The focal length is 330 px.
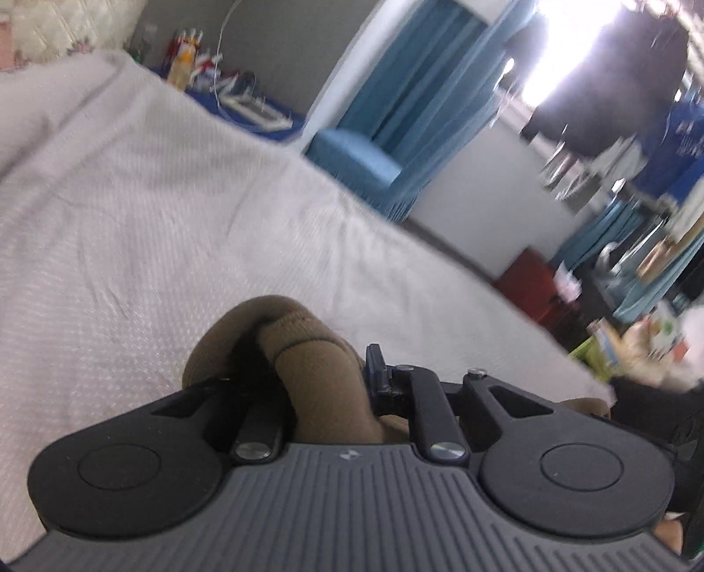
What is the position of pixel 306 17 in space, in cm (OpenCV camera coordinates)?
(-13.5, -73.8, 70.8)

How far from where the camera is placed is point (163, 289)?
20.2 centimetres

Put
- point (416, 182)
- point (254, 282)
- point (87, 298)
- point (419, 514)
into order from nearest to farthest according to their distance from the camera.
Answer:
point (419, 514) → point (87, 298) → point (254, 282) → point (416, 182)

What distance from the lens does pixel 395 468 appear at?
59mm

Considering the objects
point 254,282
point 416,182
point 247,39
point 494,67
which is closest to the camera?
point 254,282

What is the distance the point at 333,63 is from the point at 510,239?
5.377 feet

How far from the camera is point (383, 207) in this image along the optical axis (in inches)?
44.51

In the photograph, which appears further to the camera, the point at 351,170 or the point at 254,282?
the point at 351,170

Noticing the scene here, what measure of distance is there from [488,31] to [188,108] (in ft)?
5.375

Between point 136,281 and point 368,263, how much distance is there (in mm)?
235

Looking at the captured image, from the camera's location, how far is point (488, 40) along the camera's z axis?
1234 mm

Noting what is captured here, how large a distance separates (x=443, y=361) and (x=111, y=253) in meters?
0.307

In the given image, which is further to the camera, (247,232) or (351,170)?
(351,170)

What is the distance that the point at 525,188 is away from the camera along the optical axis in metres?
1.765

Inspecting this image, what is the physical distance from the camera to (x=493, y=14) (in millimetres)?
1144

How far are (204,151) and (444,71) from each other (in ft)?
5.119

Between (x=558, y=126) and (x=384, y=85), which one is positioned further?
(x=384, y=85)

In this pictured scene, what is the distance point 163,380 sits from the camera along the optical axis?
0.537 ft

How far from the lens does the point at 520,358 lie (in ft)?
1.321

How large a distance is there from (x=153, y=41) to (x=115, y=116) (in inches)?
23.07

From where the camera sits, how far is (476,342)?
37.0cm

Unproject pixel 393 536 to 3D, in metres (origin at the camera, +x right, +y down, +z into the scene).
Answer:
(0.006, 0.042, 0.042)

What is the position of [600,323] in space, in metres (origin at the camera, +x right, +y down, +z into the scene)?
(1.344, 0.240, 1.440)
